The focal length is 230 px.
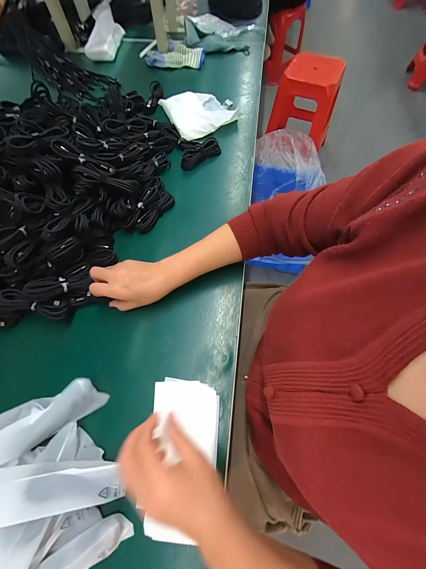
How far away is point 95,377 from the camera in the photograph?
366 millimetres

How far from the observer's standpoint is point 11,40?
2.612 feet

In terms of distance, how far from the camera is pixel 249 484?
373mm

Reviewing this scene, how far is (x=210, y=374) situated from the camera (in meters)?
0.362

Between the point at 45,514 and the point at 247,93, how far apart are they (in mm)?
1021

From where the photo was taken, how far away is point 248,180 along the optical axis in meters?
0.552

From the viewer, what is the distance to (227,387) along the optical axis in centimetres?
35.4

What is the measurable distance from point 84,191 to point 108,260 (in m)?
0.129

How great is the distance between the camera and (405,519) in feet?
0.468

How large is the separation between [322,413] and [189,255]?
27.3 cm

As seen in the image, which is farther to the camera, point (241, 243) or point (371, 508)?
point (241, 243)

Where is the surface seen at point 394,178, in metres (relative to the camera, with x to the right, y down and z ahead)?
(0.159, -0.093, 0.207)

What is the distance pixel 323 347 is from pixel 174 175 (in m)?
0.514

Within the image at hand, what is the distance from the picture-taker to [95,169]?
1.468ft

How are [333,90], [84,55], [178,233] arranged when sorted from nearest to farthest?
1. [178,233]
2. [84,55]
3. [333,90]

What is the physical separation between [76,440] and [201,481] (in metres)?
0.199

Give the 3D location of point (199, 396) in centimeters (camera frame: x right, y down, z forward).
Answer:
(-2.0, 16.8, 34.4)

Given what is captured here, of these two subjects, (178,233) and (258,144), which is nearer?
(178,233)

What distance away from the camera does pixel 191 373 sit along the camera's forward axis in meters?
0.363

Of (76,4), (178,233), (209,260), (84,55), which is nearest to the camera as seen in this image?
(209,260)

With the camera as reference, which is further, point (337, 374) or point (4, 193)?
point (4, 193)

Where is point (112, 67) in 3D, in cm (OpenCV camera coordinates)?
(-33.3, -71.7, 77.5)

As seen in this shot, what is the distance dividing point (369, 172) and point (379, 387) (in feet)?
0.667
